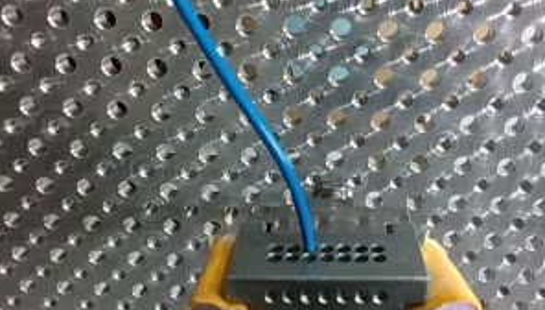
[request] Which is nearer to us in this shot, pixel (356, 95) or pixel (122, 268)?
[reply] pixel (356, 95)
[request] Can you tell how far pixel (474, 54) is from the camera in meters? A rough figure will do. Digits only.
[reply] 0.23
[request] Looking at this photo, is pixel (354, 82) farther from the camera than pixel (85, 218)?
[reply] No.
